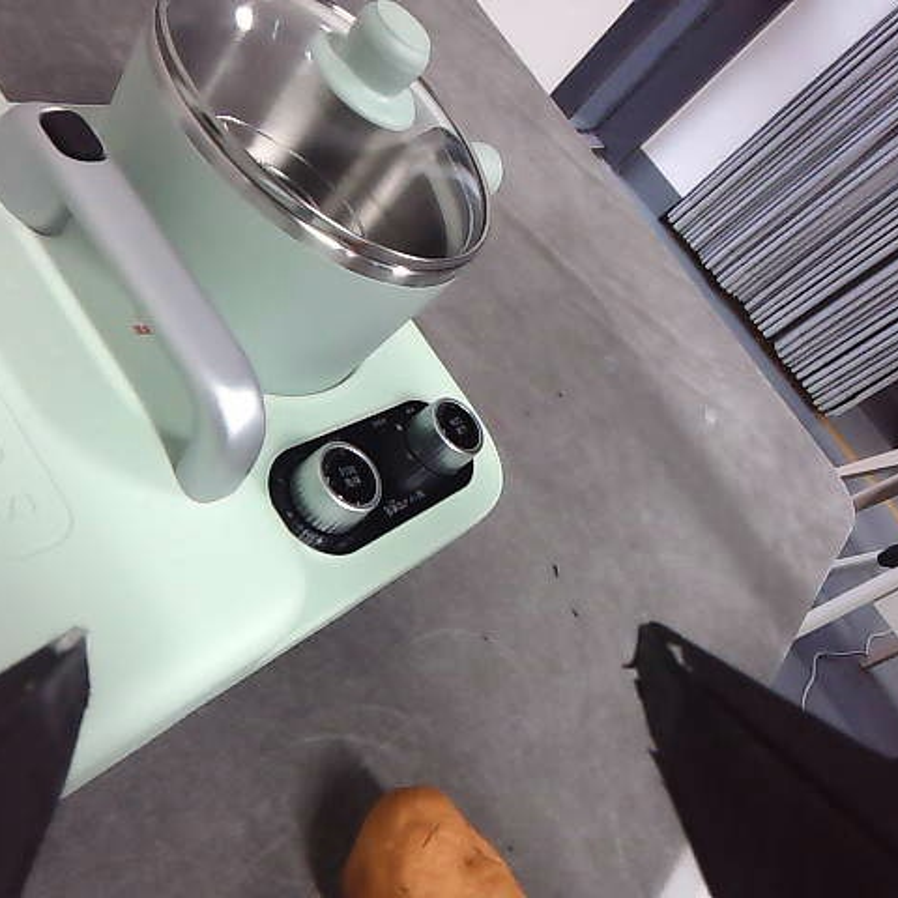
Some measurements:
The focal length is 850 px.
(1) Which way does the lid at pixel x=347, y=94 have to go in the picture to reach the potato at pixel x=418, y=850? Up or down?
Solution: down
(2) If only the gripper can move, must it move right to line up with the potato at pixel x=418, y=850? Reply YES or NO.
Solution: YES
